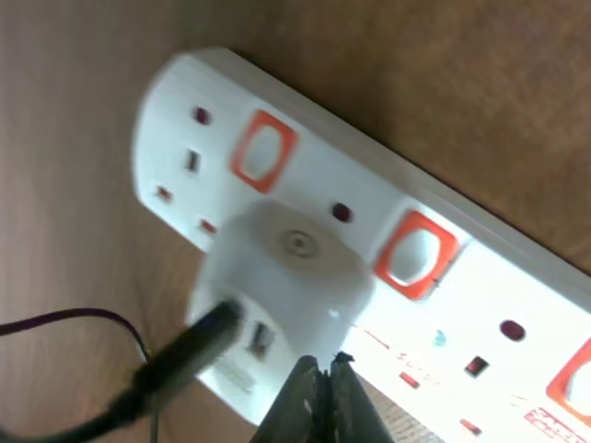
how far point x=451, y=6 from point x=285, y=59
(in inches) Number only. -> 2.3
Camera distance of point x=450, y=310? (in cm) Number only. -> 12.1
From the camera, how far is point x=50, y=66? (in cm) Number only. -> 23.4
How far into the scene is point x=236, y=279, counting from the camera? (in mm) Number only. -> 117
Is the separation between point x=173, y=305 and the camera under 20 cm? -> nope
